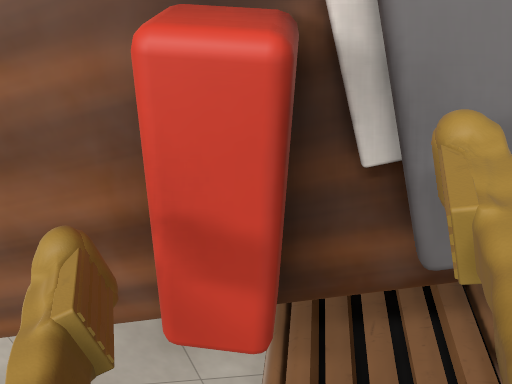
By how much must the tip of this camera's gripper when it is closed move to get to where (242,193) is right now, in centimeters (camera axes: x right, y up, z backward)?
(-0.6, 0.5, -1.7)

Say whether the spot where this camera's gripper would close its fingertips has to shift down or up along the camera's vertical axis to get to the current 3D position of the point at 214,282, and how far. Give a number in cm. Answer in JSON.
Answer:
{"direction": "down", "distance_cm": 3.0}

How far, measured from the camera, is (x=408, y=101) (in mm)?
147

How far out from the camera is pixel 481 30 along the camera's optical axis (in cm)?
13.3

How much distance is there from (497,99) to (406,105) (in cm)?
2.7

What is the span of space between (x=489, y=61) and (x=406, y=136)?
33 millimetres

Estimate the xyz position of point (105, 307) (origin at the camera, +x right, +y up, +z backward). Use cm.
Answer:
(-4.3, -3.3, -12.8)

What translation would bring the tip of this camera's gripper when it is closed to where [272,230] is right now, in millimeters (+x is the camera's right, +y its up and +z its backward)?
(5, -8, -26)

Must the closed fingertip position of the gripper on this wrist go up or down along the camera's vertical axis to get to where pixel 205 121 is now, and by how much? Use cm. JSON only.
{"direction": "up", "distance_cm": 2.7}

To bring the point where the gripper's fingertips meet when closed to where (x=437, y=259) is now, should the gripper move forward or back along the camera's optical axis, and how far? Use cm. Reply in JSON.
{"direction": "forward", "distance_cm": 4.3}

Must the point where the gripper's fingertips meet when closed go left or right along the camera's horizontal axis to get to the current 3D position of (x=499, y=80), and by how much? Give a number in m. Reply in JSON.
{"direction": "right", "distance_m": 0.074}

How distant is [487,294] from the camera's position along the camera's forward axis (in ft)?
0.29

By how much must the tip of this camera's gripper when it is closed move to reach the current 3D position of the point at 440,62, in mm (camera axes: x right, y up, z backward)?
(55, 45, -3)

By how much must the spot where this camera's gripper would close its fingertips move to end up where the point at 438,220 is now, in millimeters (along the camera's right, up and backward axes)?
(67, -5, -33)

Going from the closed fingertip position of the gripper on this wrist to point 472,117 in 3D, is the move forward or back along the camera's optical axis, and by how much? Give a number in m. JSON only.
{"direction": "back", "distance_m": 0.024}

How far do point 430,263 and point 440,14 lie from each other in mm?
95

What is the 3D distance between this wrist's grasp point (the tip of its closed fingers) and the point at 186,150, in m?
0.03

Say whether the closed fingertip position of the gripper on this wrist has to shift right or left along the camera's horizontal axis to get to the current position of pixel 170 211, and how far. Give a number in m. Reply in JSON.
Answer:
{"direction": "left", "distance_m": 0.032}

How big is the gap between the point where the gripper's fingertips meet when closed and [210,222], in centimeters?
3.1

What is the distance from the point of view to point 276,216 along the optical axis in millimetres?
160
